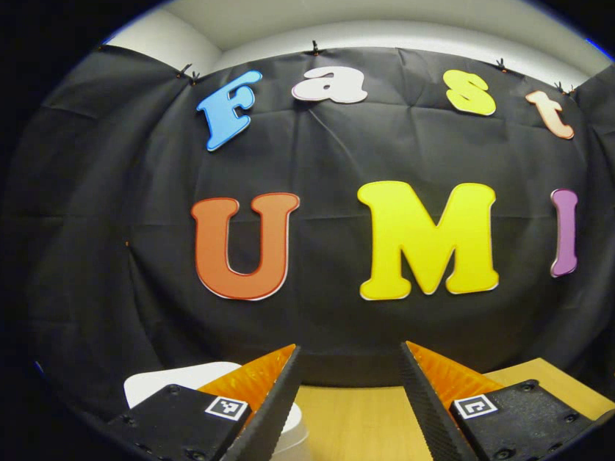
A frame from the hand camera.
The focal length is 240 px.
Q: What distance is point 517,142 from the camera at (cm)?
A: 43.3 cm.
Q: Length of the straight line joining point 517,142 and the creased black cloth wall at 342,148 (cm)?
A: 52.4 cm.
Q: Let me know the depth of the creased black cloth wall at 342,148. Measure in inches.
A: 21.9 in.
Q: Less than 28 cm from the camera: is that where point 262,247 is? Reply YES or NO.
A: NO.
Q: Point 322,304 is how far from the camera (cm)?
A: 50.1 cm.
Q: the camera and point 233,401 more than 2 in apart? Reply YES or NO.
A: YES.
